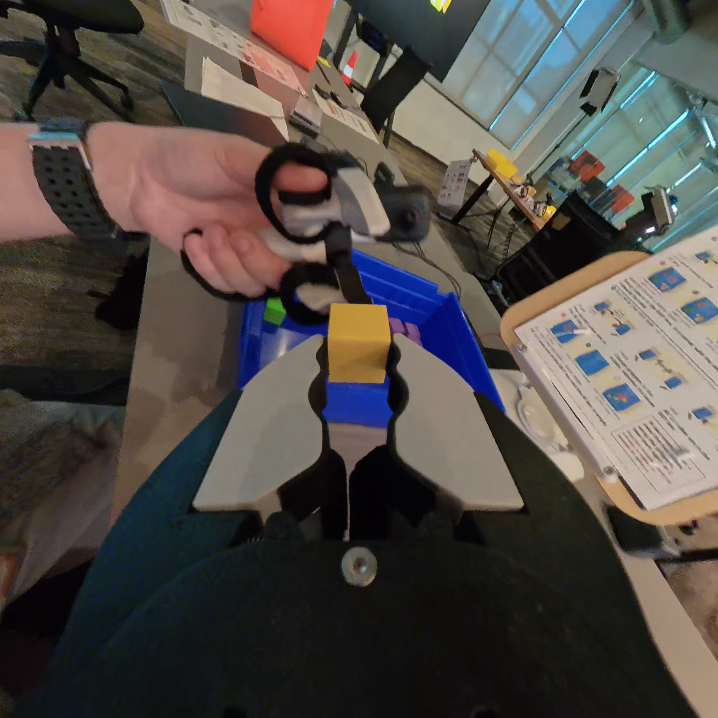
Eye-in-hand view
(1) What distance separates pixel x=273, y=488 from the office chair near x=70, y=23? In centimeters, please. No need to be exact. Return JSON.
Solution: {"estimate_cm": 212}
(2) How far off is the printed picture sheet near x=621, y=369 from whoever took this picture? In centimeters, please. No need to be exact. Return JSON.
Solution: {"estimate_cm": 42}
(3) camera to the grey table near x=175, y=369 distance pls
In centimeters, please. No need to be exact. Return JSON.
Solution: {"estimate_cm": 29}
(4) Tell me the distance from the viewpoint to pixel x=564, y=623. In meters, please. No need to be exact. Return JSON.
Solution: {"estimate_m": 0.04}
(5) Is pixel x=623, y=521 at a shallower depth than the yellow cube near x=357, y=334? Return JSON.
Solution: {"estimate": false}
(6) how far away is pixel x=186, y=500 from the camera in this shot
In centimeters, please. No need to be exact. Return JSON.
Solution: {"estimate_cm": 6}
